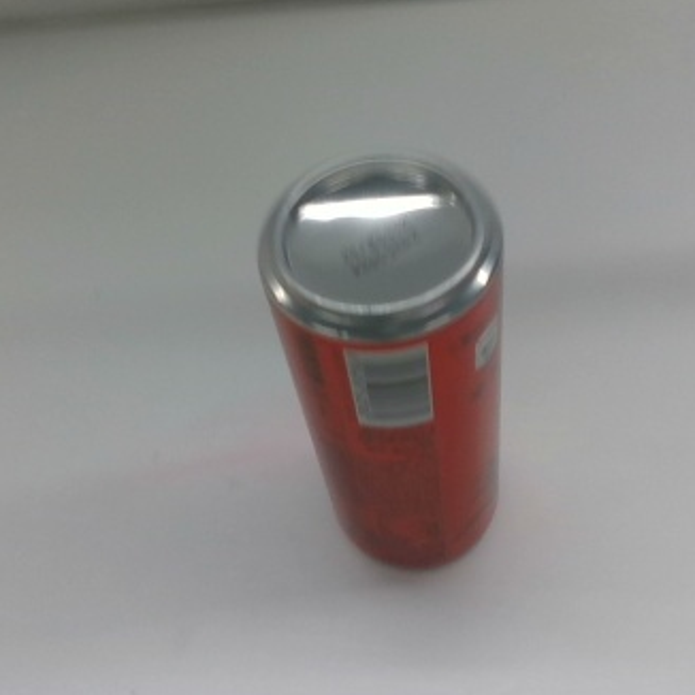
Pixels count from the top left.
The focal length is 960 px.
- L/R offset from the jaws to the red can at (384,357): 0.2 in right
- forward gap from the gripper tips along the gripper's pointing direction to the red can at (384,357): 4.0 in
